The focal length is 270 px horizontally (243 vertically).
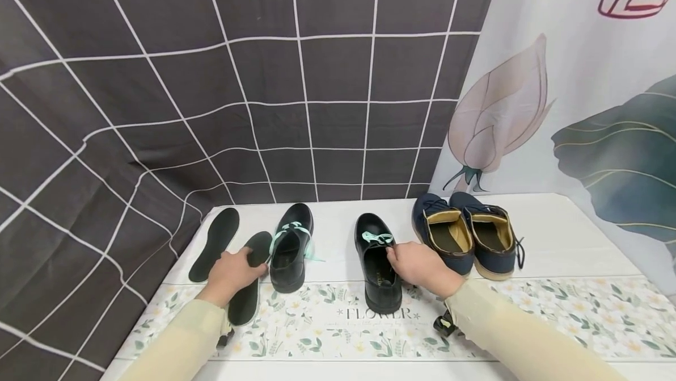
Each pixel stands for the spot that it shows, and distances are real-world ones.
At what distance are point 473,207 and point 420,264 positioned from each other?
0.805ft

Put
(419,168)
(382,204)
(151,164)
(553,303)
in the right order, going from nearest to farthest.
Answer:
1. (553,303)
2. (151,164)
3. (419,168)
4. (382,204)

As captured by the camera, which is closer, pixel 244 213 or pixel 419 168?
pixel 419 168

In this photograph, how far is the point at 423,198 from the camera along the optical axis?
68.2 centimetres

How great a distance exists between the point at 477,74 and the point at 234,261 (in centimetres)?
61.8

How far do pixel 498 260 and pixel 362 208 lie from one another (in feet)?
1.105

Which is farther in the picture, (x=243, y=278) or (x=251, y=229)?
(x=251, y=229)

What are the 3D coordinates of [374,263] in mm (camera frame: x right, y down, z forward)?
(79, 174, 575)

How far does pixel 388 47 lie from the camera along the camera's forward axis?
0.465 meters

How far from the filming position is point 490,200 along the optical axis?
0.716 meters

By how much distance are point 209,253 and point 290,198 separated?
0.840ft

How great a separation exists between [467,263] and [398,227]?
18.4 cm

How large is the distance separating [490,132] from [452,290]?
39.1 centimetres

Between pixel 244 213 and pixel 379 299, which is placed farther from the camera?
pixel 244 213

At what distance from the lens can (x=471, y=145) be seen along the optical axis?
25.13 inches

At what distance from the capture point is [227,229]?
2.309 ft

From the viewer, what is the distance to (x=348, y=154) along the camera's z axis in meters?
0.641

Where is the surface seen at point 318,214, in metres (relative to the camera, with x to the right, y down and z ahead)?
(-0.053, 0.074, 0.723)

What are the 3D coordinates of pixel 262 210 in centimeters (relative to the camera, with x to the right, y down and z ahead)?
(-21.4, 6.2, 75.3)

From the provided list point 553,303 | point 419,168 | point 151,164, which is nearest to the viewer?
point 553,303

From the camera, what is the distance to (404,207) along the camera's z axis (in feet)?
2.369

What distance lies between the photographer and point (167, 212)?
58.0 centimetres

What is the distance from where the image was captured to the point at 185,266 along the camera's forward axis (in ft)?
2.018
